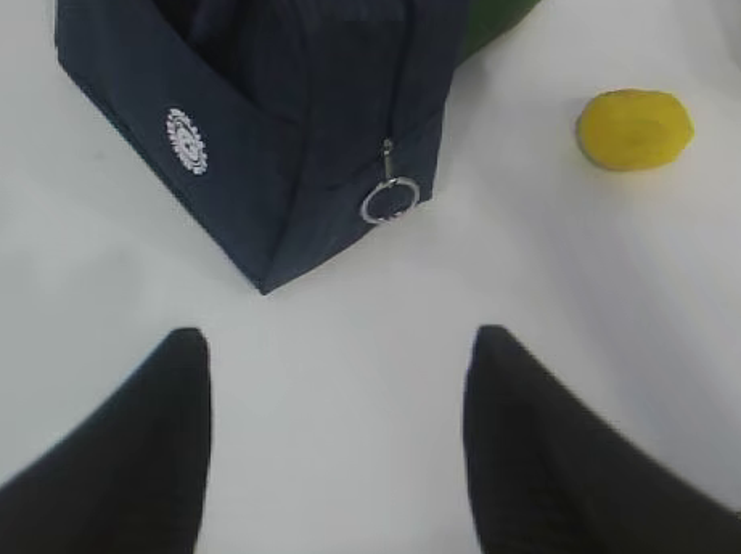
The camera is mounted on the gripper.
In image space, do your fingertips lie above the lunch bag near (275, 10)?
no

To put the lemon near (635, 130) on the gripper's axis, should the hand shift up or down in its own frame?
down

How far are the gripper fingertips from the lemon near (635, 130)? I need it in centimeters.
32.8 cm

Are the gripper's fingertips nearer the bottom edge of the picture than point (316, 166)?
yes

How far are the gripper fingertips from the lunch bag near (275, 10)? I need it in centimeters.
14.4 cm

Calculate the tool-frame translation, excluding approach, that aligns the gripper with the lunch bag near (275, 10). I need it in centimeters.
1.9 cm left, 3.7 cm up

